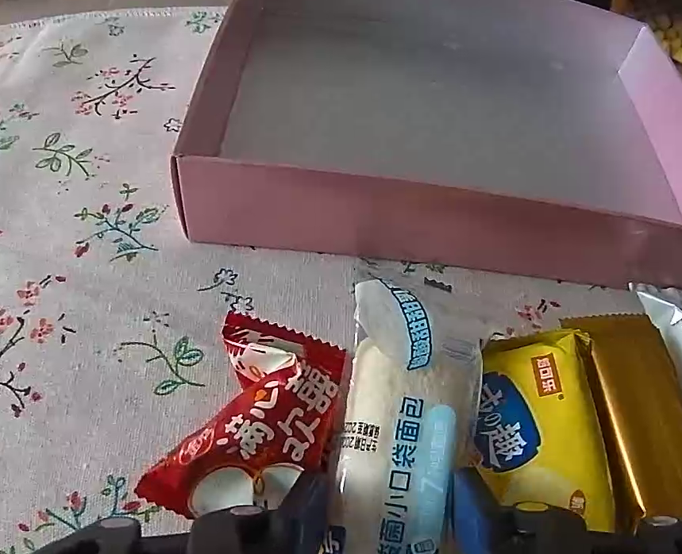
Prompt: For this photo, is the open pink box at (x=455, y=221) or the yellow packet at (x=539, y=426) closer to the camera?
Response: The yellow packet.

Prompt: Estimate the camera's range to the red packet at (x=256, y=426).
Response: 15.3 cm.

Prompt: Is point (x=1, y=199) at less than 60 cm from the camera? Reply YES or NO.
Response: YES.

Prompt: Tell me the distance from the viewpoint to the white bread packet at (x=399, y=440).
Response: 13.9 cm.

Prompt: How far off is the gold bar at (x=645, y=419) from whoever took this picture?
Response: 16.0 cm.

